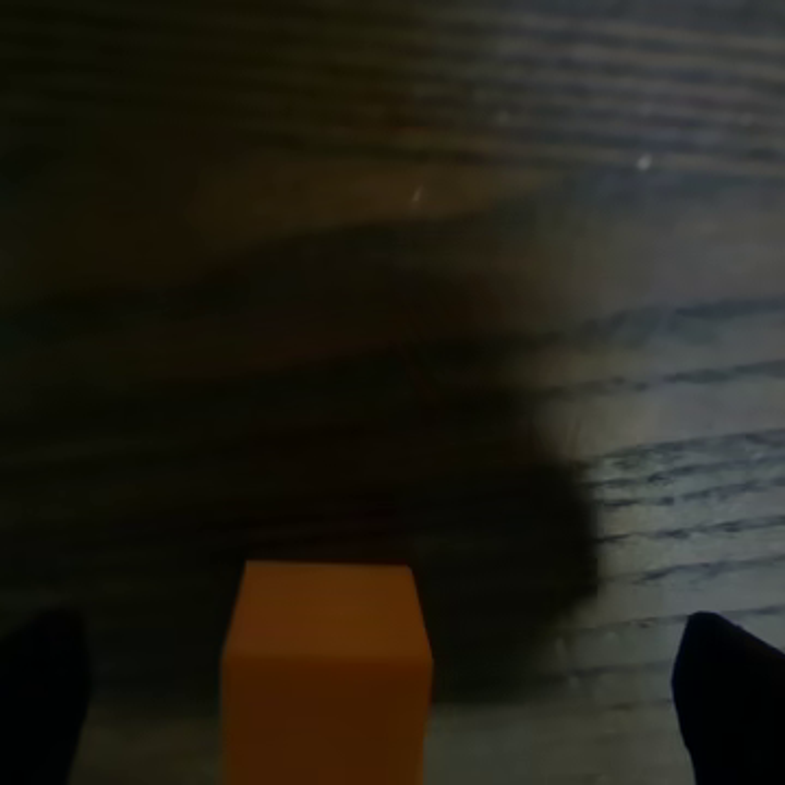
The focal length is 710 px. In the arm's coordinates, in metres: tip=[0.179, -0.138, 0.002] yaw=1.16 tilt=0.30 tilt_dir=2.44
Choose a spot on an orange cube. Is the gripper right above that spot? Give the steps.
Orange cube: at (325, 668)
Going straight down, the gripper lands at: (376, 653)
Offset right in the image ≈ -0.007 m
Offset up in the image ≈ 0.007 m, after correcting for the viewing angle (in raw pixels, the point is below the landing spot)
Image right, in the arm's axes = (cos(yaw), sin(yaw)) = (cos(1.16), sin(1.16)) = (0.399, 0.917)
Image up, in the arm's axes = (-sin(yaw), cos(yaw)) = (-0.917, 0.399)
Move = offset right × image right + offset up × image up = -0.007 × (0.399, 0.917) + 0.007 × (-0.917, 0.399) = (-0.009, -0.004) m
New position = tip + move = (0.179, -0.138) + (-0.009, -0.004) = (0.170, -0.142) m
Length of the move = √((-0.009)² + (-0.004)²) = 0.010 m
Lined up (within 0.02 m)? 0.010 < 0.02, so yes
